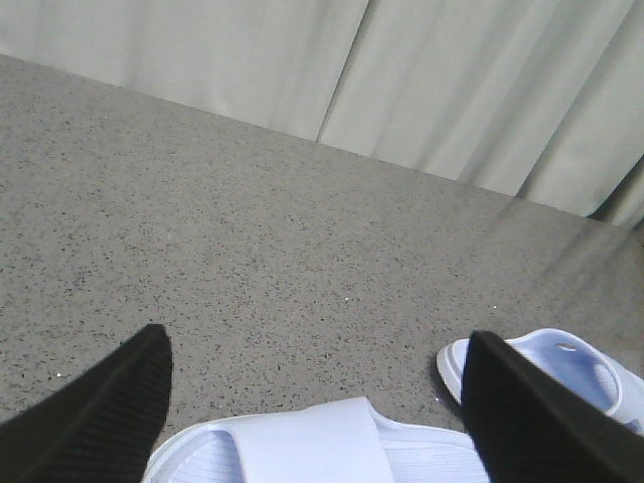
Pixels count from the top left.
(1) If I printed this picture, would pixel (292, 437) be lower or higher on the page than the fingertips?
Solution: Lower.
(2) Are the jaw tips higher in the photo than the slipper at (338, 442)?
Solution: Yes.
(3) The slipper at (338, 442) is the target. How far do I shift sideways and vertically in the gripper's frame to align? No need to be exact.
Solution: 1 cm to the right, then 13 cm down.
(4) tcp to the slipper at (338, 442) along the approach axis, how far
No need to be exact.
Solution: About 11 cm.
